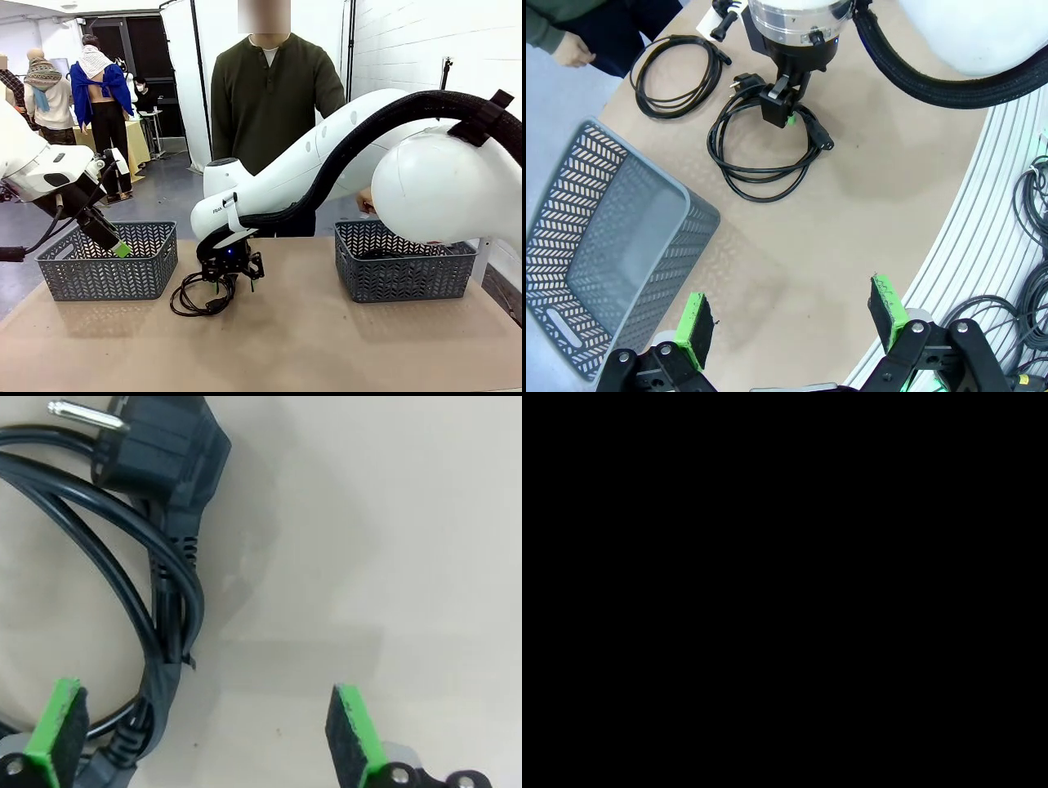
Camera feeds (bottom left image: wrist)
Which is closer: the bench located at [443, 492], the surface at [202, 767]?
It's the bench located at [443, 492].
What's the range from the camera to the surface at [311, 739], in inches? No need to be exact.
Maybe 7 inches.
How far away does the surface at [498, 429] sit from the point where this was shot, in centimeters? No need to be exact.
Maybe 14 centimeters.
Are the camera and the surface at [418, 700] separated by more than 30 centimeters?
No
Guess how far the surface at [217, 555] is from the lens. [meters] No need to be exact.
The surface at [217, 555] sits about 0.16 meters away.
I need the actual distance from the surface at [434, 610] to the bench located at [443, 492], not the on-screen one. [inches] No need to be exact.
They're about 2 inches apart.
